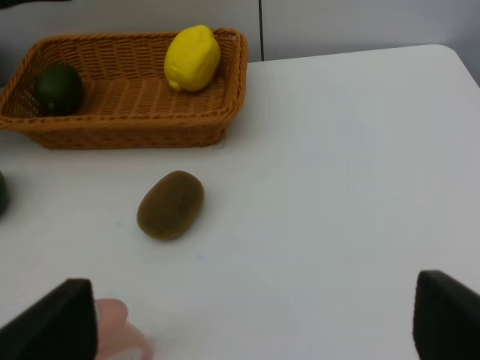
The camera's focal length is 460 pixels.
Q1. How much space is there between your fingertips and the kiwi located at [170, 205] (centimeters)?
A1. 34.3 centimeters

